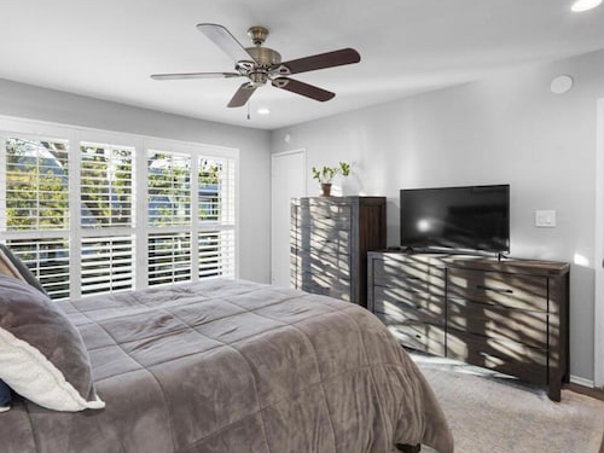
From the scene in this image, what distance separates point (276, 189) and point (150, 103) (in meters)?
2.10

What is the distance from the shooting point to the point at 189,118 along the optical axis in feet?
15.5

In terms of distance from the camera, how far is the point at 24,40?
103 inches

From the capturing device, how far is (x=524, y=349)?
287 cm

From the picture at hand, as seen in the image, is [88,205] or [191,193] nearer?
[88,205]

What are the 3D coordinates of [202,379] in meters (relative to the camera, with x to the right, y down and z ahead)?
(-0.36, 0.56, 1.36)

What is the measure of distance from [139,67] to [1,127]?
1.46m

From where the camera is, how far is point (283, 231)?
5498mm

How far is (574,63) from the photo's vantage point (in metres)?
3.04

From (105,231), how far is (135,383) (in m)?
3.20

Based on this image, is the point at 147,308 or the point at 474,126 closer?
the point at 147,308

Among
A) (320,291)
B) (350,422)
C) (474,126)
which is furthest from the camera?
(320,291)

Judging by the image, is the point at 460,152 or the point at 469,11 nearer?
the point at 469,11

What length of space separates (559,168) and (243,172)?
145 inches

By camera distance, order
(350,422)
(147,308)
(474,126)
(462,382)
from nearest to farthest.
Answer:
1. (350,422)
2. (147,308)
3. (462,382)
4. (474,126)

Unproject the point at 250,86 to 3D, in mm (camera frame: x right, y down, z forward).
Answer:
(-349, -945, 2529)

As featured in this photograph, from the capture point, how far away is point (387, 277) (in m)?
3.71

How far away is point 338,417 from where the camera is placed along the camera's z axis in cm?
174

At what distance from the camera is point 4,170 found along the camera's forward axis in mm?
3365

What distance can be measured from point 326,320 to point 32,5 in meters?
2.49

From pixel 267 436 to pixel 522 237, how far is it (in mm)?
2852

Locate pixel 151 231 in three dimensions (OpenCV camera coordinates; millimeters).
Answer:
(-1758, 57, 4343)

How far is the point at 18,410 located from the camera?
103 centimetres
